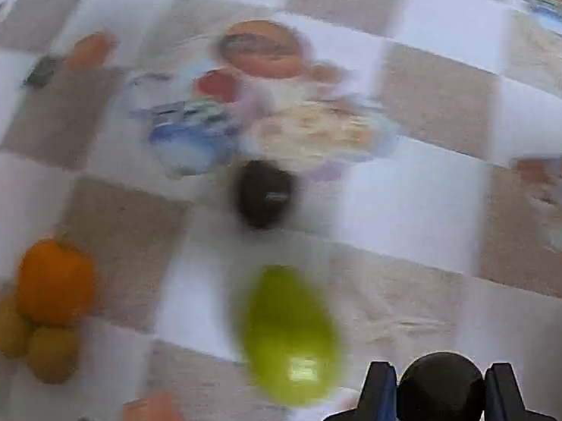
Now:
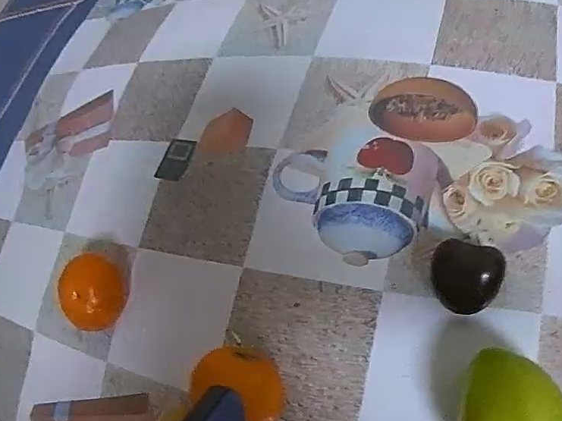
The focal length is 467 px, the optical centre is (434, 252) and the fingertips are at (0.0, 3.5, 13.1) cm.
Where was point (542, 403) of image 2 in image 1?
[314, 320]
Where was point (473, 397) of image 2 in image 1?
[257, 308]
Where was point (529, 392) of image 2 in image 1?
[303, 309]
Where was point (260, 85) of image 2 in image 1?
[128, 12]
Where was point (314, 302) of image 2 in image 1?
[134, 209]
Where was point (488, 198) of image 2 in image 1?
[300, 132]
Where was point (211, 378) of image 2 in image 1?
[34, 265]
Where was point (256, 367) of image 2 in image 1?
[72, 257]
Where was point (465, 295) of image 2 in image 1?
[259, 212]
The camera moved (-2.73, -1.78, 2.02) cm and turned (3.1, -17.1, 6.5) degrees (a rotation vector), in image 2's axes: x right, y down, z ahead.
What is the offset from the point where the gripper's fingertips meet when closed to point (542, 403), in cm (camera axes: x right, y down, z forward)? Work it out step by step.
Match in image 1: (314, 320)
Lens distortion: too large to triangulate
Depth ≈ 14.5 cm
Right of the camera ≈ 3.6 cm
Down from the camera ≈ 5.0 cm
From the fingertips = (right, down, depth) - fingertips = (3.6, 5.0, 14.5) - (0.0, 3.5, 13.1) = (3.6, 1.5, 1.4) cm
Between the fingers? maybe
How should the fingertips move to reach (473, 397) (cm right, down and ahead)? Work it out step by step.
Match in image 1: (257, 308)
Lens distortion: too large to triangulate
Depth ≈ 15.1 cm
Right of the camera ≈ 1.3 cm
Down from the camera ≈ 4.9 cm
From the fingertips = (right, down, depth) - fingertips = (1.3, 4.9, 15.1) - (0.0, 3.5, 13.1) = (1.3, 1.4, 2.0) cm
Between the fingers? no
